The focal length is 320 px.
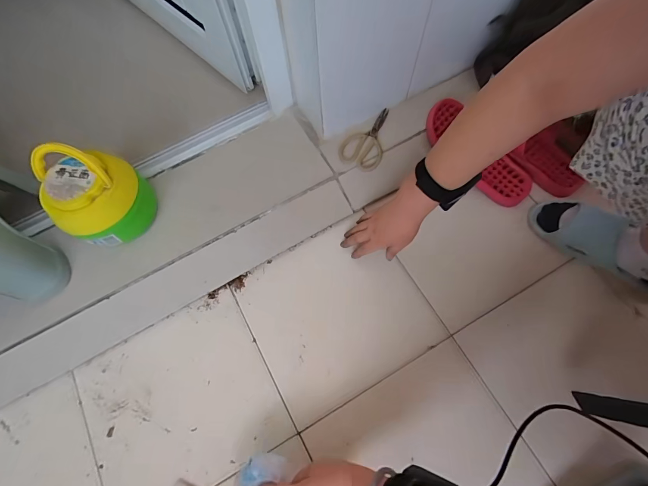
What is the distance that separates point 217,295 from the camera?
1.987 feet

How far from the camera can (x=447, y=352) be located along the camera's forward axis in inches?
21.97

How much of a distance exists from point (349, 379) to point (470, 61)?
28.30 inches

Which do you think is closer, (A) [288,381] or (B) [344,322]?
(A) [288,381]

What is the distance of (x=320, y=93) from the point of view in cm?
62.5

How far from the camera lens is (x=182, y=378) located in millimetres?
560

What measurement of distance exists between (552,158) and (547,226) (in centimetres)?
16.6

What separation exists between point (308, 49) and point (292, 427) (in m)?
0.614

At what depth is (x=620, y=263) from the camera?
55.9cm

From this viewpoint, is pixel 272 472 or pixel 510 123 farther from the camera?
pixel 272 472

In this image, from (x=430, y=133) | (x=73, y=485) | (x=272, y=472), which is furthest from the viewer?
(x=430, y=133)

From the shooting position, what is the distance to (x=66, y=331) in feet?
1.839

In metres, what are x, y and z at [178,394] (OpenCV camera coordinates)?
(-0.246, 0.256, 0.550)

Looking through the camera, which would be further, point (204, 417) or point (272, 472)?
point (204, 417)

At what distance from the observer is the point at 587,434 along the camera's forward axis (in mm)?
511

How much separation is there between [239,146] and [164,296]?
33.8 centimetres

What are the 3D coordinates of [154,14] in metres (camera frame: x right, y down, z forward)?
(-0.420, -0.567, 0.807)

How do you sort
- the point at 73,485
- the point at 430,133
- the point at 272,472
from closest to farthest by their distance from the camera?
1. the point at 272,472
2. the point at 73,485
3. the point at 430,133

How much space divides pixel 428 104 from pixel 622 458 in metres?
0.702

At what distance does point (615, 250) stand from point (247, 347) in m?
0.667

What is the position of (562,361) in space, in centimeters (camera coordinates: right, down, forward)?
(39.4, 19.5, 53.6)

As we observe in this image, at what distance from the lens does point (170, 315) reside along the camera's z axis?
59.1 cm

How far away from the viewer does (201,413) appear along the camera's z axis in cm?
53.5
